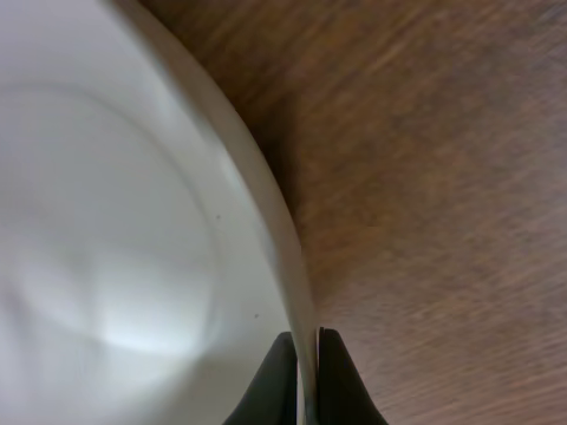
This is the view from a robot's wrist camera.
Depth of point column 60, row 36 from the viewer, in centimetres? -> 11.1 centimetres, roughly.
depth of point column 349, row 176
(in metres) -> Its depth is about 0.101 metres.
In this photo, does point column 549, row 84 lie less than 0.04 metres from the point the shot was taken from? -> No.
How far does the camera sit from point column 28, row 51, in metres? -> About 0.117 metres from the camera.
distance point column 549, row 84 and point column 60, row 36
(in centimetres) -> Approximately 12.7 centimetres.
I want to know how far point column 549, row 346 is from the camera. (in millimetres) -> Point column 549, row 346 sits about 101 millimetres away.
